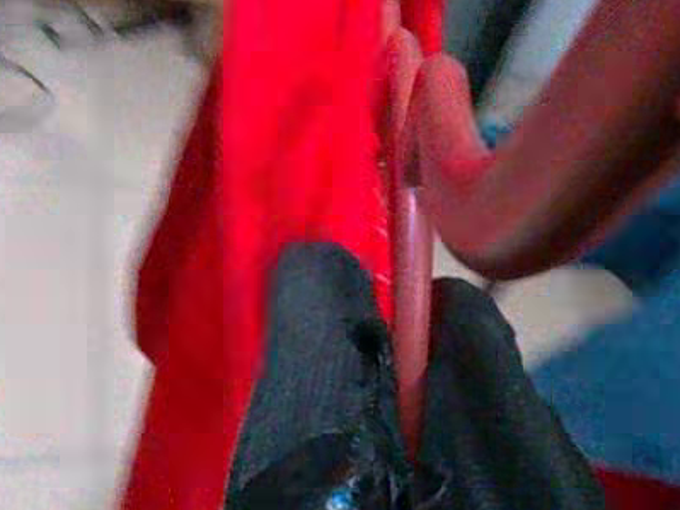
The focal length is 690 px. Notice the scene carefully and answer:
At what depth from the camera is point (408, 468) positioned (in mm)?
61

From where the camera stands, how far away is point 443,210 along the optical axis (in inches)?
2.54

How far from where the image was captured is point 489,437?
62 millimetres

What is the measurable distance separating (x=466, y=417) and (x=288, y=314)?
0.072ft

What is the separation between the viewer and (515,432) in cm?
6.3

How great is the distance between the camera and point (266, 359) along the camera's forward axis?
72 mm

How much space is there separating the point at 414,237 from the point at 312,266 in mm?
13

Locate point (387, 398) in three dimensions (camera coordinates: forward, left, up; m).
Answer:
(0.065, -0.004, -0.013)

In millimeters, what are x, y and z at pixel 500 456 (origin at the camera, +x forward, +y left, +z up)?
(61, -14, -18)

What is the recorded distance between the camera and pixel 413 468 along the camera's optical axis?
0.062 m

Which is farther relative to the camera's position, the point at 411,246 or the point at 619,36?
the point at 411,246

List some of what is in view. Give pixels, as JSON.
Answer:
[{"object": "stiff red hanger", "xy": [588, 89]}]

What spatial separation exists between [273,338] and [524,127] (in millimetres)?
34

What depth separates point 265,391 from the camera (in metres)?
0.067

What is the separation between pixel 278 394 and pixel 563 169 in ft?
0.108

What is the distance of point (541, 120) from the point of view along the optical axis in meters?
0.058

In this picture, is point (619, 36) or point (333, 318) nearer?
point (619, 36)
